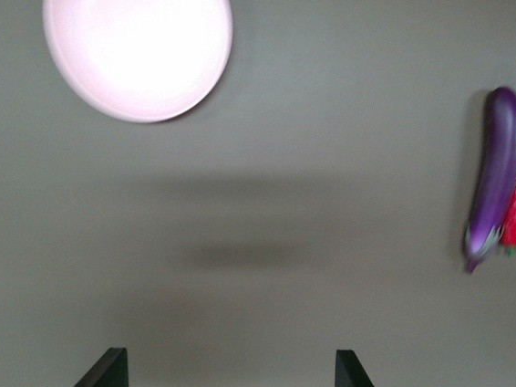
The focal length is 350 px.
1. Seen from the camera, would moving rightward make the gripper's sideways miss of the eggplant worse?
no
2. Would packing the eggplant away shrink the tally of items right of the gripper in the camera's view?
yes
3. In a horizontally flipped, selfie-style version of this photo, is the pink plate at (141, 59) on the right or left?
right
